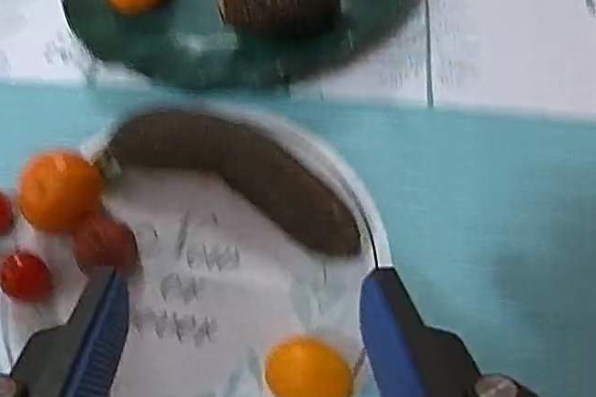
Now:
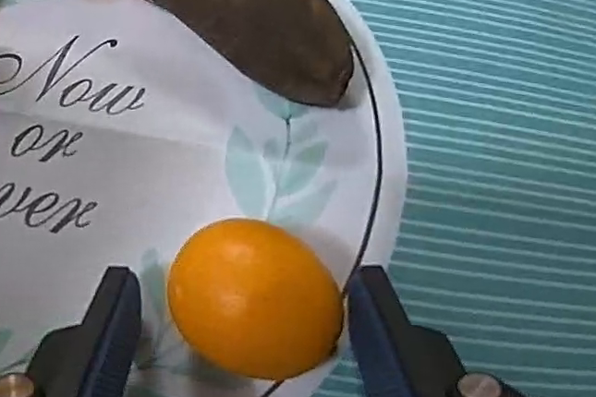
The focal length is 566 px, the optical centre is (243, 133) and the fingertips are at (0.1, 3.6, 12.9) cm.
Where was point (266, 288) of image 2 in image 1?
[314, 368]
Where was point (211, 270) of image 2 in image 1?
[285, 363]
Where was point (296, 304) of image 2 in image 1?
[331, 374]
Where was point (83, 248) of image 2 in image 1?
[212, 350]
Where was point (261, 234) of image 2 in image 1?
[310, 343]
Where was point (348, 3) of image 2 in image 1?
[359, 181]
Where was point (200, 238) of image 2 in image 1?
[279, 343]
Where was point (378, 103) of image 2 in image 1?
[377, 250]
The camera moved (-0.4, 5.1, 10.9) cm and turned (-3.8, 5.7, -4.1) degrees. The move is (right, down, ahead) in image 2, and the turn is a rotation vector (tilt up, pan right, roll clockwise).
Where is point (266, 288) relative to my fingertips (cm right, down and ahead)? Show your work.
Same point in image 1: (314, 368)
Lens distortion: too large to triangulate
Depth ≈ 10.8 cm
Right of the camera = (x − centre x) × depth ÷ focal length = (266 − 243) × 10.8 ÷ 566 = 0.4 cm
Down from the camera = (y − centre y) × depth ÷ focal length = (288 − 133) × 10.8 ÷ 566 = 3.0 cm
Offset = (right, down, depth) − fingertips = (0.4, 3.0, 10.8) − (0.1, 3.6, 12.9) = (0.3, -0.6, -2.1) cm
If I closed now, would that point be between the fingertips? maybe
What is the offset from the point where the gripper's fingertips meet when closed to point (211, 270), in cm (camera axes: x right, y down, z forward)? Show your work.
Same point in image 1: (285, 363)
Lens distortion: too large to triangulate
Depth ≈ 11.0 cm
Right of the camera = (x − centre x) × depth ÷ focal length = (211 − 243) × 11.0 ÷ 566 = -0.6 cm
Down from the camera = (y − centre y) × depth ÷ focal length = (270 − 133) × 11.0 ÷ 566 = 2.7 cm
Offset = (right, down, depth) − fingertips = (-0.6, 2.7, 11.0) − (0.1, 3.6, 12.9) = (-0.7, -0.9, -1.9) cm
If I closed now, would that point be between the fingertips? maybe
